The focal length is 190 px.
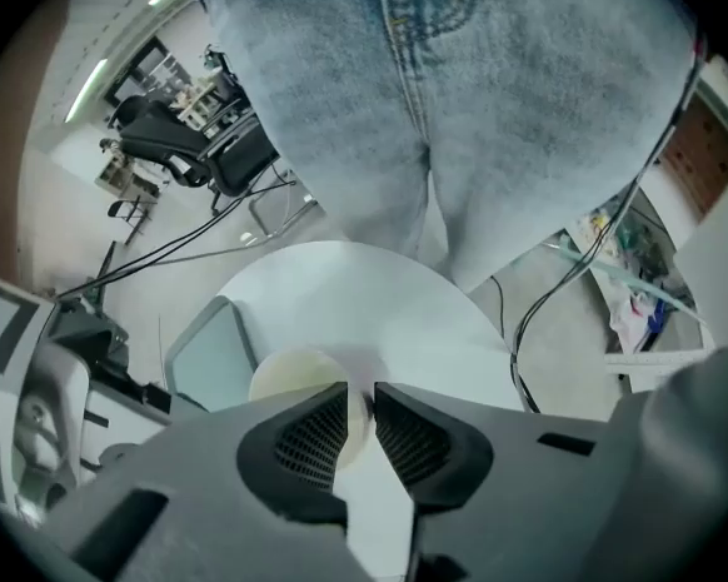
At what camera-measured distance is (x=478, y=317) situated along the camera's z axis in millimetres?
170

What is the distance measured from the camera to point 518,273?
0.777 meters

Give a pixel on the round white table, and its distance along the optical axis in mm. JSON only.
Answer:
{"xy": [374, 304], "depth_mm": 196}

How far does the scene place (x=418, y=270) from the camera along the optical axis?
7.60 inches

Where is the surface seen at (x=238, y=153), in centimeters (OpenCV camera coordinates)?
(-66.8, -73.7, 76.2)

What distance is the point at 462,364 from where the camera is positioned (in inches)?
6.45

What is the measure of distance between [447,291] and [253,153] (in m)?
1.112

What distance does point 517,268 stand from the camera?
783mm

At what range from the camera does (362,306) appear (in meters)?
0.198

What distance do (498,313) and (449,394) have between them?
81.8cm

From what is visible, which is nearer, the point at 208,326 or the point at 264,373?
the point at 264,373

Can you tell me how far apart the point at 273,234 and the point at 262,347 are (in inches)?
50.36

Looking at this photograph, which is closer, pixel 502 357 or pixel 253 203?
pixel 502 357

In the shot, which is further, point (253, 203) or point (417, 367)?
point (253, 203)

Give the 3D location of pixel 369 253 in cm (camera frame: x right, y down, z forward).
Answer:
(0.6, -4.2, 20.9)

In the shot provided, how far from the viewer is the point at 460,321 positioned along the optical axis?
0.173 meters

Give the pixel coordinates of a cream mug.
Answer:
(292, 379)

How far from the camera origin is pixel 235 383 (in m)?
0.214

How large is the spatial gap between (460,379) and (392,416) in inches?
4.13
